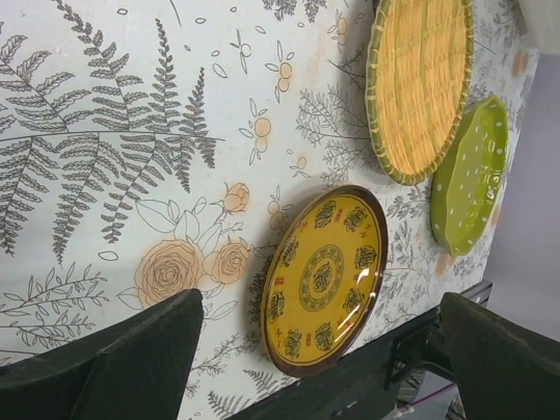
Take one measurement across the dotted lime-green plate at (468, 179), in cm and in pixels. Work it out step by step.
Real size ≈ 18.6 cm
Edge pixels: (444, 246), (496, 97)
Size in the image = sqrt((496 - 444)^2 + (246 - 97)^2) = 158 px
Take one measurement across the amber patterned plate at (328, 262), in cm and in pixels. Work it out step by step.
Real size ≈ 14.6 cm
Edge pixels: (285, 371), (363, 189)
Size in the image = sqrt((363 - 285)^2 + (371 - 189)^2) = 198 px
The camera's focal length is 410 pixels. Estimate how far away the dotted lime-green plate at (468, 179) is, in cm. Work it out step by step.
Distance = focal length * real size / size in the image = 410 * 18.6 / 158 = 48.3 cm
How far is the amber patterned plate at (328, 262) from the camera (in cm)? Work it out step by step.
Distance = focal length * real size / size in the image = 410 * 14.6 / 198 = 30.2 cm
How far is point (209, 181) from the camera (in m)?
0.218
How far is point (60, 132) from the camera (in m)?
0.157
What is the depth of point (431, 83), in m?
0.366
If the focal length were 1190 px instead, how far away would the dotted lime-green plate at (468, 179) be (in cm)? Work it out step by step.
Distance = focal length * real size / size in the image = 1190 * 18.6 / 158 = 140.1 cm
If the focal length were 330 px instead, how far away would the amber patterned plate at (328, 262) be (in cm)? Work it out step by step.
Distance = focal length * real size / size in the image = 330 * 14.6 / 198 = 24.3 cm
